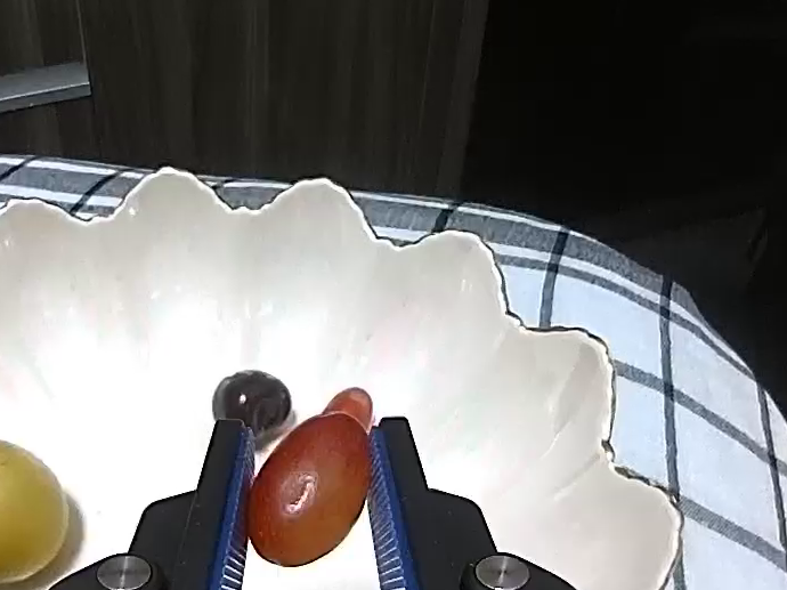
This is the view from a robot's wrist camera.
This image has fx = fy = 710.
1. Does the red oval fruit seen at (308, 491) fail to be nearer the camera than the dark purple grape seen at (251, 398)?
no
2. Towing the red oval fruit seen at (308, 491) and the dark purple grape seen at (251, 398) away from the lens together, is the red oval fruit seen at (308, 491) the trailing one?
yes
